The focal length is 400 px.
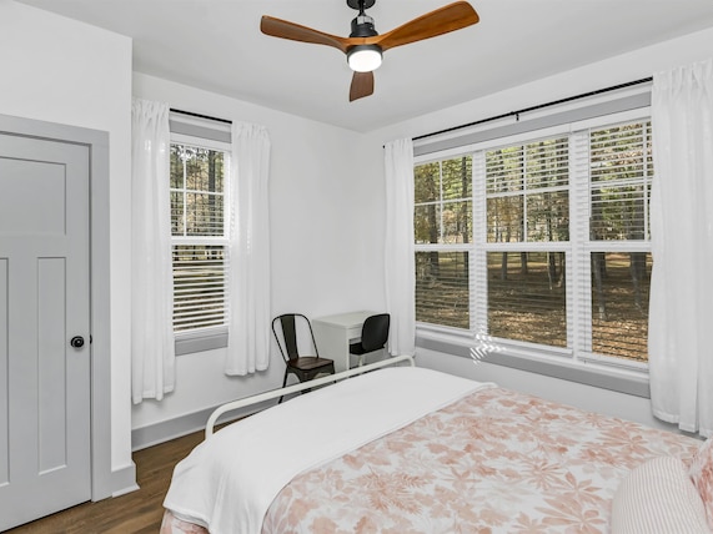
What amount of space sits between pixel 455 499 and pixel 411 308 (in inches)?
99.7

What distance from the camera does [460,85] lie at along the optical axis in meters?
3.13

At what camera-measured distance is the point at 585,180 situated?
114 inches

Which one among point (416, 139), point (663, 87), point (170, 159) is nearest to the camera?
point (663, 87)

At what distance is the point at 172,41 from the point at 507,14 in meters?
1.95

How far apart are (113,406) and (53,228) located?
1.06 m

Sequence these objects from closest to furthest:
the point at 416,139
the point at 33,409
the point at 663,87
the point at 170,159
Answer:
the point at 33,409
the point at 663,87
the point at 170,159
the point at 416,139

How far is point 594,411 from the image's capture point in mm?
2846

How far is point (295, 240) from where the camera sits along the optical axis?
3805 mm

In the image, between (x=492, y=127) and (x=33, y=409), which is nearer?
(x=33, y=409)

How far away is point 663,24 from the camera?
2.34 meters

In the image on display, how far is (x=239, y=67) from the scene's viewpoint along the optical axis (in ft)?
9.09

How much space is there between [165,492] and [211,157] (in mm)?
2398

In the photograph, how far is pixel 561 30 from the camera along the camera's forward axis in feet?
7.84

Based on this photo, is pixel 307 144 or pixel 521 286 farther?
pixel 307 144

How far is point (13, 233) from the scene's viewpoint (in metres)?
2.00

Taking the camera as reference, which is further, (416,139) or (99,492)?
(416,139)

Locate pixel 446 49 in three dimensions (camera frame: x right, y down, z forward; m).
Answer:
(0.57, -1.38, 2.57)

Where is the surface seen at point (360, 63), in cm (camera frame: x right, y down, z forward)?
(1, -94, 185)

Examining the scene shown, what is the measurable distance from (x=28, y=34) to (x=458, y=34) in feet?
7.67

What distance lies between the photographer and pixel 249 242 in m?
3.31

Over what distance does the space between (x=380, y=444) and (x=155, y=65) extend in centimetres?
279

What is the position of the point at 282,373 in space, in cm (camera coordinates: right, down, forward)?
(-69, 99, 370)
